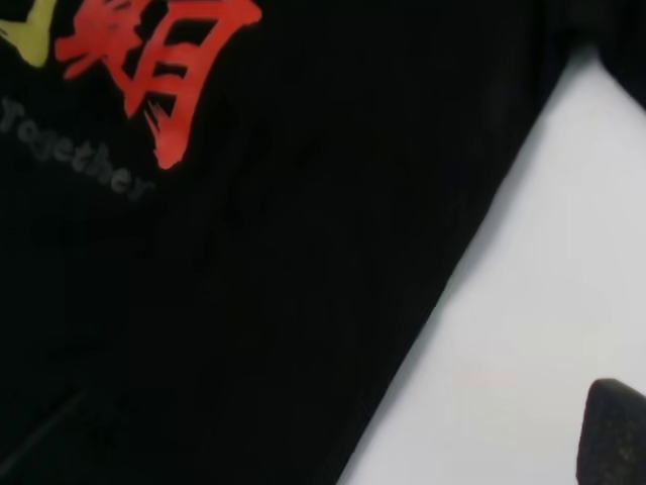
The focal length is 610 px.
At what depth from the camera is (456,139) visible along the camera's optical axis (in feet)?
0.70

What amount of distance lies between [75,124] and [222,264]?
0.254ft

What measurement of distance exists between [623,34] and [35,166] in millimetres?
217

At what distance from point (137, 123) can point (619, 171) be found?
17.3 centimetres

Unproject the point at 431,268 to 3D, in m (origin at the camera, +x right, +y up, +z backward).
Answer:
(0.040, -0.008, -0.218)

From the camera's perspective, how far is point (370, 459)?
22.6cm

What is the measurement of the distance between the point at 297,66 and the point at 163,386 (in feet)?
0.43

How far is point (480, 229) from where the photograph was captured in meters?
0.22

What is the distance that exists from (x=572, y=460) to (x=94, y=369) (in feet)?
0.59

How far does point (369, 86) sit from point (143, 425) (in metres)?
0.15

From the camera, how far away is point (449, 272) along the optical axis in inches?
8.57

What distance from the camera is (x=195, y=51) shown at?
0.736 ft

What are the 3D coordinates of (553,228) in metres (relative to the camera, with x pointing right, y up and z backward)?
(0.081, 0.006, -0.212)

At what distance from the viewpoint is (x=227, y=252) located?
0.23m

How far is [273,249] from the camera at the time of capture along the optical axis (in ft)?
0.74

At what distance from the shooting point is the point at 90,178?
0.769 feet

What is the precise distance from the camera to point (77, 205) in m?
0.24

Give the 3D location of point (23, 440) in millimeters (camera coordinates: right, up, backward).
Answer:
(-119, -77, -247)
